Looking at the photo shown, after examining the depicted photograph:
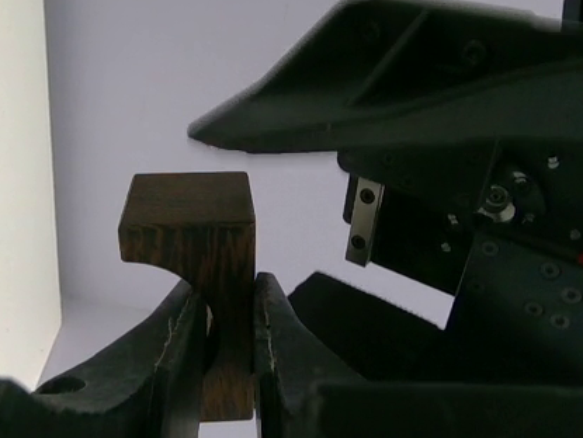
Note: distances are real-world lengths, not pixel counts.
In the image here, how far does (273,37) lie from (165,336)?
0.592m

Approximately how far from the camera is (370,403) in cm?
3.4

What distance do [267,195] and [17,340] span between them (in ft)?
1.229

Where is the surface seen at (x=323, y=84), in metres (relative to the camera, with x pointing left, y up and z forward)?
(-0.008, 0.032, 0.134)

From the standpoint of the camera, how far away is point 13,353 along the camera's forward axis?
0.646 m

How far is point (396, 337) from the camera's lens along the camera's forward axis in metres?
0.182

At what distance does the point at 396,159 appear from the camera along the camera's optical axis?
0.609 ft

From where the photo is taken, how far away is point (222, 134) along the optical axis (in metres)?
0.115

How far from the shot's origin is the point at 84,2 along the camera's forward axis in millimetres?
600

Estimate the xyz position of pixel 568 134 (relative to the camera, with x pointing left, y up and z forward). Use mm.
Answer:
(-59, 18, 122)

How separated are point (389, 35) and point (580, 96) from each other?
0.050m

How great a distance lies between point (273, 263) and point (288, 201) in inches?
4.75

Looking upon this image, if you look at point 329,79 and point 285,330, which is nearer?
point 285,330

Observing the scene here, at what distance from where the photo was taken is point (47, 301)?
29.92 inches

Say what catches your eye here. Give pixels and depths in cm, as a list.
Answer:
- dark brown wooden block (186, 225): 11.6 cm

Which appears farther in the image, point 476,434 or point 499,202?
point 499,202

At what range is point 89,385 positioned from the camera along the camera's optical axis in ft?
0.237

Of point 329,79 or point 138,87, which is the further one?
point 138,87
